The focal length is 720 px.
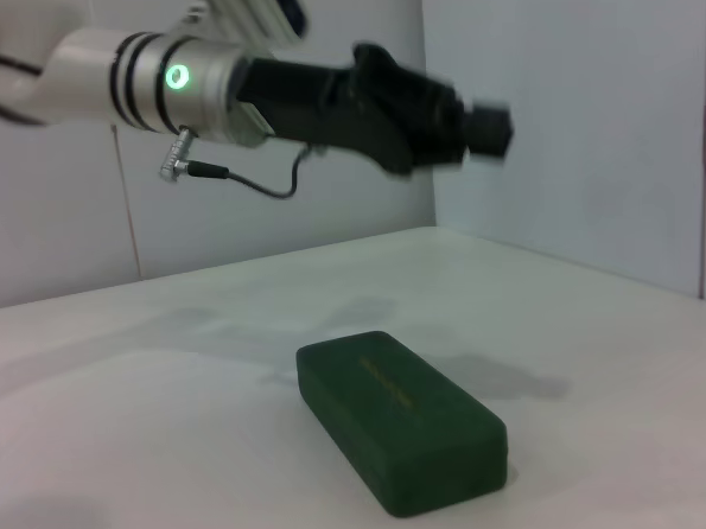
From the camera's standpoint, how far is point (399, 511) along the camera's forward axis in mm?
333

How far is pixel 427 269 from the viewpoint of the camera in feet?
2.389

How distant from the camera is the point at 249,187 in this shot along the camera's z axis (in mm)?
802

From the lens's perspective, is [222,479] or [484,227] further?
[484,227]

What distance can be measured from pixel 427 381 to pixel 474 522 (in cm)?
8.7

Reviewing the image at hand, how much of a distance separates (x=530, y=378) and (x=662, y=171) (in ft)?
0.740

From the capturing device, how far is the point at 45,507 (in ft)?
1.227

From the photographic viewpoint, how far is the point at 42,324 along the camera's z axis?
2.119 feet

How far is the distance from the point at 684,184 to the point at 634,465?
28.0 centimetres

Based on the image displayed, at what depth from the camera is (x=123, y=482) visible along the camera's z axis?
1.286 ft

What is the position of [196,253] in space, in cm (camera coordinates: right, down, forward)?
(-17.2, -1.2, 79.0)

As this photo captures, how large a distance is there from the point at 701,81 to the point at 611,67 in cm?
8.7

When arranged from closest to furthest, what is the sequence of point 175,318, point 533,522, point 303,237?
point 533,522 < point 175,318 < point 303,237

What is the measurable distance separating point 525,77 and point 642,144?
151 millimetres

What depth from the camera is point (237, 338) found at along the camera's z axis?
0.582 m

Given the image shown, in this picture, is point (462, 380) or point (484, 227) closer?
point (462, 380)

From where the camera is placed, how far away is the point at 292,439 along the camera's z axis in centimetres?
42.2

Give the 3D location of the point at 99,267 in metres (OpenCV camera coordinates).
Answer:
(-0.259, 0.003, 0.741)

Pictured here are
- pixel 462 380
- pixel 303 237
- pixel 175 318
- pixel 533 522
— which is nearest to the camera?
pixel 533 522

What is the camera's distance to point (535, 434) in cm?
39.7

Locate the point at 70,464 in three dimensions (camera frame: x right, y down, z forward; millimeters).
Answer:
(-160, 113, 413)

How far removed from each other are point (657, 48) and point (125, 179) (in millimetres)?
502

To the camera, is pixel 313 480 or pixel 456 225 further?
pixel 456 225
